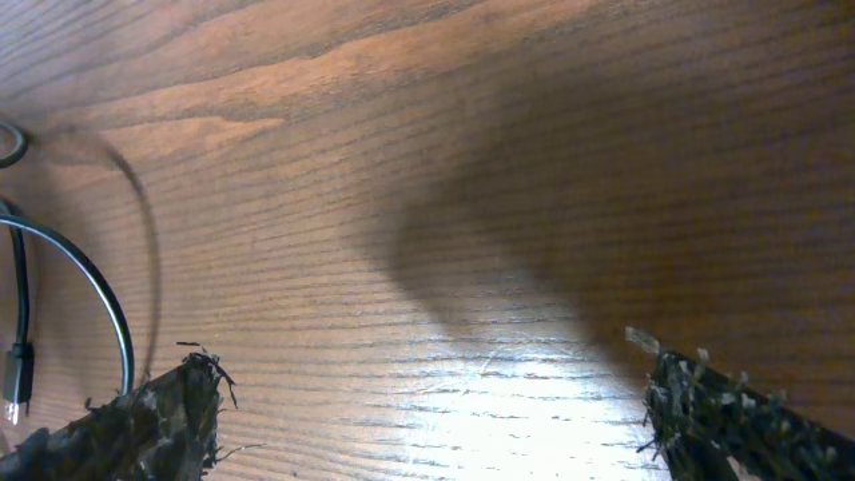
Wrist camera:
From the tips of the fingers, how far forward along the approach axis is the small plug at x=22, y=354? Tell me briefly.
Answer:
4.6in forward.
The small plug at x=22, y=354 sideways from the fingers: how far? Tell me briefly.
Answer:
Looks like 8.8in to the left.
